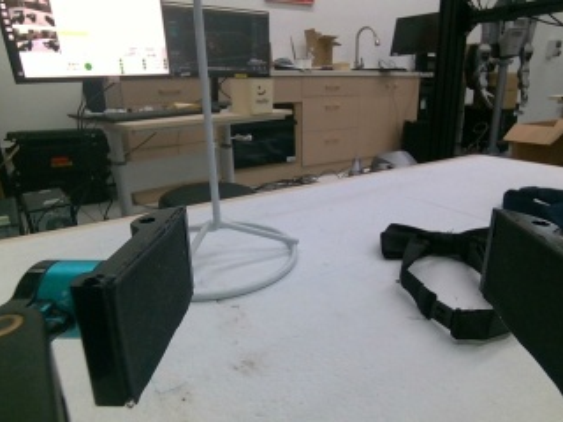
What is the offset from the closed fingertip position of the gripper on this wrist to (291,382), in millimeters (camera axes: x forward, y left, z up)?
(70, 10, -75)

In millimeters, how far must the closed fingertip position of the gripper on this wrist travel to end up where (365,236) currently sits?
242

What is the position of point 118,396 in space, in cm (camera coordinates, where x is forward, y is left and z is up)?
(6.9, 2.9, -3.3)

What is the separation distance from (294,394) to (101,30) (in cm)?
167.5

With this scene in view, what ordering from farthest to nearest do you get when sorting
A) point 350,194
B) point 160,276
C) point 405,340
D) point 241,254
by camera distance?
point 350,194
point 241,254
point 405,340
point 160,276

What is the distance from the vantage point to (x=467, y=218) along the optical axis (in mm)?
380

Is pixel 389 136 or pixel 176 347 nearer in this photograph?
pixel 176 347

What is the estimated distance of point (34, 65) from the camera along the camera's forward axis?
1.367 m

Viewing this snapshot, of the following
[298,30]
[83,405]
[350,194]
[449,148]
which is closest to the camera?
[83,405]

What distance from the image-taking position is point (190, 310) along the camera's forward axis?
0.799ft

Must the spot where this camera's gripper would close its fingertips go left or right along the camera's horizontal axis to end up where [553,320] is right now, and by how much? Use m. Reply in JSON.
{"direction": "right", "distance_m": 0.038}

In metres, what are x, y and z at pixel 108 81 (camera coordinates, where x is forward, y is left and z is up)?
(1.557, 0.693, 0.519)

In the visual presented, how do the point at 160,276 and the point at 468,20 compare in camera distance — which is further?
the point at 468,20

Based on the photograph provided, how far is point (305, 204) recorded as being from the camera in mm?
440

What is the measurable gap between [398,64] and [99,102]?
289.9 cm

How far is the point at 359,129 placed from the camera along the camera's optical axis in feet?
10.920

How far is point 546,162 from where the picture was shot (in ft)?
6.588

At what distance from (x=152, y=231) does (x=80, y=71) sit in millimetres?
1652

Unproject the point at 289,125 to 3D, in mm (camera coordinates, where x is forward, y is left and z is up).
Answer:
(3040, -66, 679)

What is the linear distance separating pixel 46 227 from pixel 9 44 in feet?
2.087

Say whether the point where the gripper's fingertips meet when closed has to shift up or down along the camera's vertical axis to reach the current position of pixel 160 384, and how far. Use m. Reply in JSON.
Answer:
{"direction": "down", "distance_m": 0.076}

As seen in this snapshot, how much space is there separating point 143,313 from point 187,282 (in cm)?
2.4

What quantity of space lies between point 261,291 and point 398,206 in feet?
0.742

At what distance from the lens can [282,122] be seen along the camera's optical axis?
2998mm

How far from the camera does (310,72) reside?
2.907 metres

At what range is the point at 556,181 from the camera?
0.503 meters

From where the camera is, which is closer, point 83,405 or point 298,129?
point 83,405
